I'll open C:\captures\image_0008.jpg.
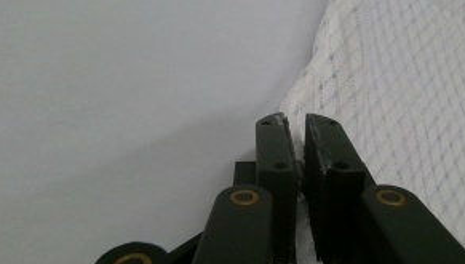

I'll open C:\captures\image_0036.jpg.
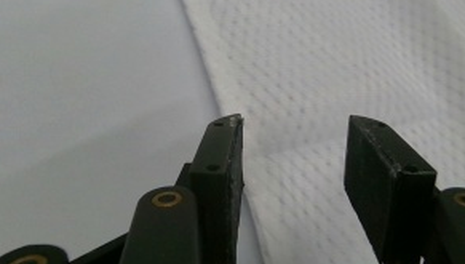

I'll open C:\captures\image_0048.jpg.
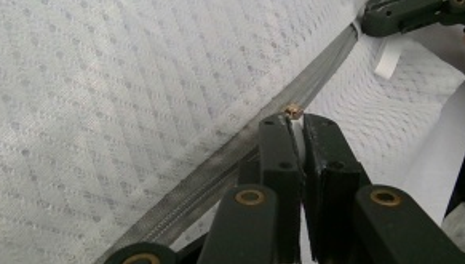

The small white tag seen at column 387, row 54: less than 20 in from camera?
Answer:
Yes
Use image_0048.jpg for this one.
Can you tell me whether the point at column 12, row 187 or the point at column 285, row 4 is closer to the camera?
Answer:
The point at column 12, row 187 is closer.
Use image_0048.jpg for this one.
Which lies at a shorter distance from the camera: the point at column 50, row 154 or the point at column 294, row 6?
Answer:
Closer: the point at column 50, row 154
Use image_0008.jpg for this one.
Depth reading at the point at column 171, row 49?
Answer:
5.0 in from the camera.
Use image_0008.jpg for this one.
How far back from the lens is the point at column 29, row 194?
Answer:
Maybe 4.1 in.
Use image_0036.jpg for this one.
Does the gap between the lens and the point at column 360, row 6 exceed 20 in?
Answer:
No
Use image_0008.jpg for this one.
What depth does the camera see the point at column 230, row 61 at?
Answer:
About 5.1 in.
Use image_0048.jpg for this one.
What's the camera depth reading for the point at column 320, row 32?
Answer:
It's roughly 7.2 in from the lens.
